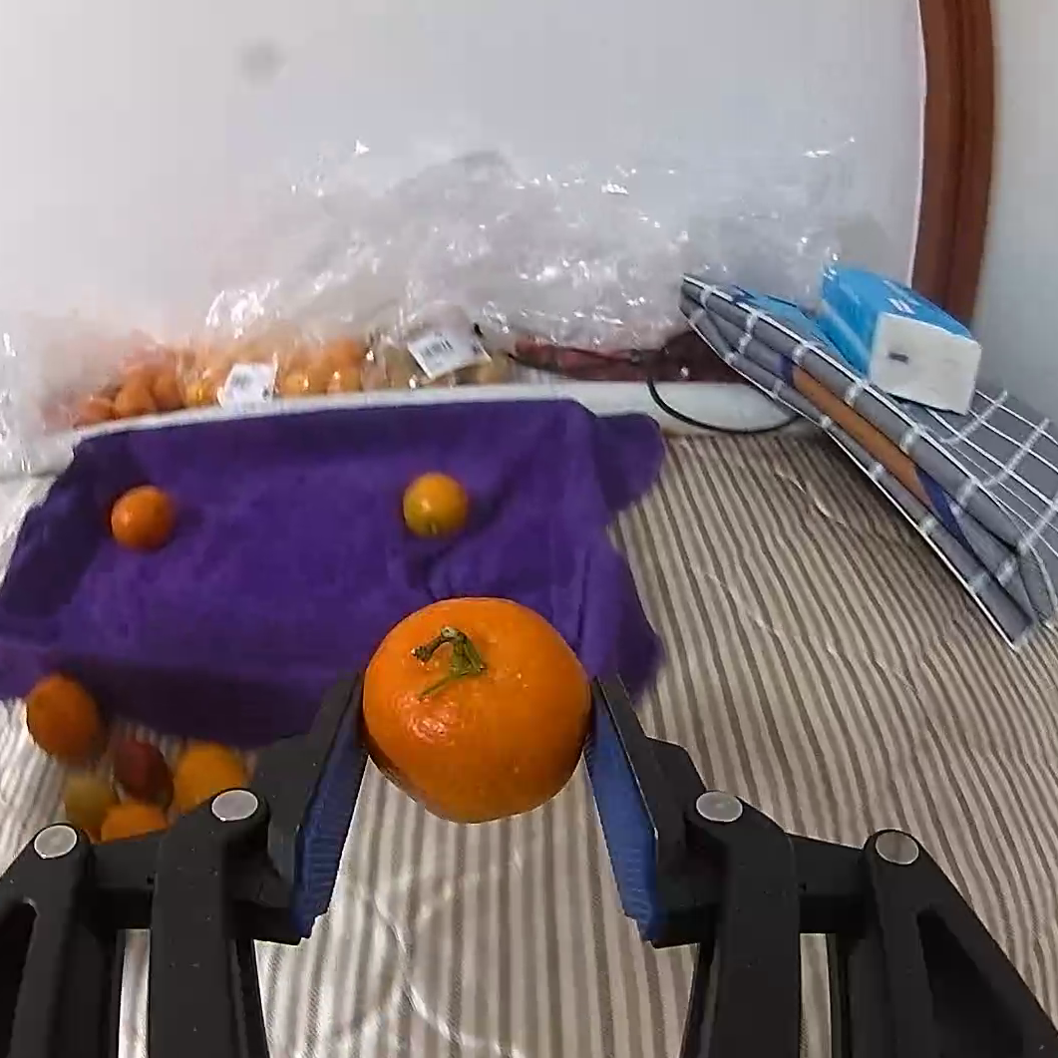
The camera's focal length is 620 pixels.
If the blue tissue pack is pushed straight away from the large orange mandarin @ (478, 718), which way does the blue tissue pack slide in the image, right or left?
right

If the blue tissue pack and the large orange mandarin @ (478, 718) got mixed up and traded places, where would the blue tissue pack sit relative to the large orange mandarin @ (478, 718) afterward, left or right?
left

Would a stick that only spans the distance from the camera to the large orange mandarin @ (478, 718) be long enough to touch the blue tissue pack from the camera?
no

